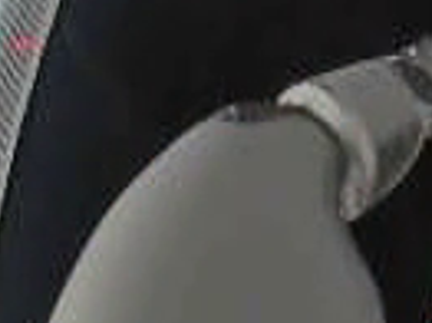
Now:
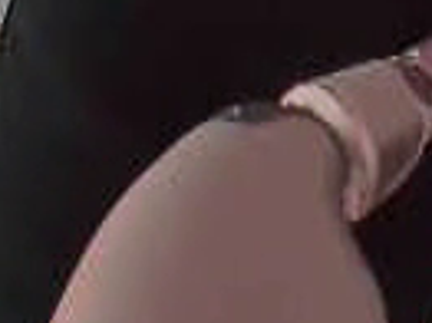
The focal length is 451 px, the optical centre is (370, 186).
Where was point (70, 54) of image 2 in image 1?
[119, 59]
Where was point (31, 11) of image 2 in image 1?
[78, 17]
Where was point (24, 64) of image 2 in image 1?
[72, 69]
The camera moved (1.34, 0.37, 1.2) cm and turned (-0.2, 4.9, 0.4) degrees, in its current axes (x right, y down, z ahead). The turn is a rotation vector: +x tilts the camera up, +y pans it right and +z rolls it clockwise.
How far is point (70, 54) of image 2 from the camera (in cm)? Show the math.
Match in image 1: (119, 59)
Lens distortion: too large to triangulate
Depth by eye: about 75.7 cm
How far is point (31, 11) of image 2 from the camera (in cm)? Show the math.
Match in image 1: (78, 17)
Lens distortion: too large to triangulate
Depth by eye: about 85.6 cm
